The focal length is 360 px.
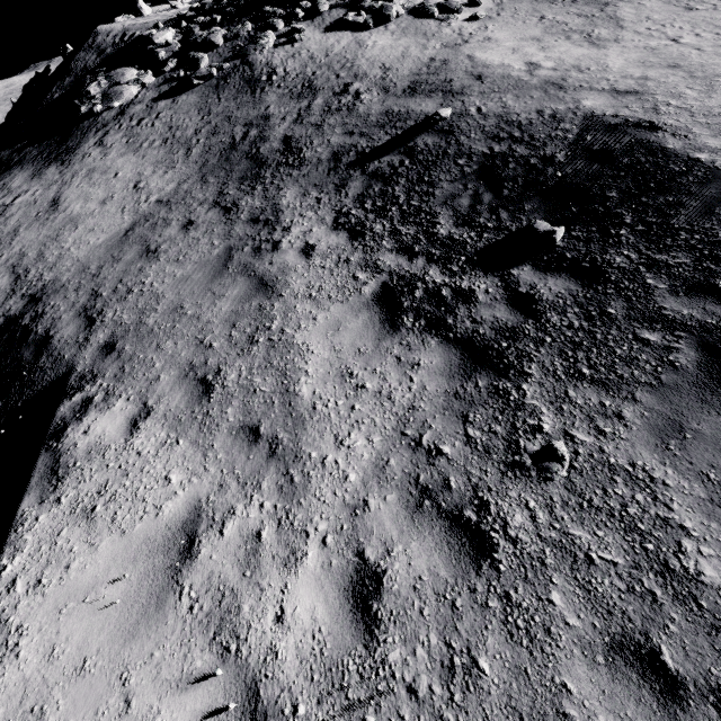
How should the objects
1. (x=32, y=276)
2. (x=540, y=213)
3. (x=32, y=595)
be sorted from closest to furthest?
(x=32, y=595) → (x=540, y=213) → (x=32, y=276)

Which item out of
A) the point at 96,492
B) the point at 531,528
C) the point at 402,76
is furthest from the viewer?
the point at 402,76

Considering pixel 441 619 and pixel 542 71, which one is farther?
pixel 542 71

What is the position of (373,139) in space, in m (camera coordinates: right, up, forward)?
(0.35, 5.92, 9.64)

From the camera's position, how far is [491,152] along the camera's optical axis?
26.0 ft

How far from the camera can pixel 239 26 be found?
16109mm

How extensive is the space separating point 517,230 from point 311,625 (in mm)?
6496

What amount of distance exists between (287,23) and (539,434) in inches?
811

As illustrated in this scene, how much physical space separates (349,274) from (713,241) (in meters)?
5.14

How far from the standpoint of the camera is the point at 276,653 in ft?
9.54

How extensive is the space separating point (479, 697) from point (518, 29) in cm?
1854

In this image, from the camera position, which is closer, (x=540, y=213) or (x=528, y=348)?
(x=528, y=348)

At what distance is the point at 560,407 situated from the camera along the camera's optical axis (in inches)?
151

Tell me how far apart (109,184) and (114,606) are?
12.8 metres

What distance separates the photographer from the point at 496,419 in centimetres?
395

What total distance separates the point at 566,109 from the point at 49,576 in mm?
11872

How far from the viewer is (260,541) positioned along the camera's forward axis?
142 inches

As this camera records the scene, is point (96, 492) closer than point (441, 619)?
No

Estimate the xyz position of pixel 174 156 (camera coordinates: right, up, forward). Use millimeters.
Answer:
(-6198, 6797, 11984)

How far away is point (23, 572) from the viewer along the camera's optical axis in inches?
147

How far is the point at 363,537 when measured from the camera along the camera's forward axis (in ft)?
11.3

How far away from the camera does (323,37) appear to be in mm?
14930

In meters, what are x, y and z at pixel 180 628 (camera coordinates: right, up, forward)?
(-1.56, -2.33, 3.13)
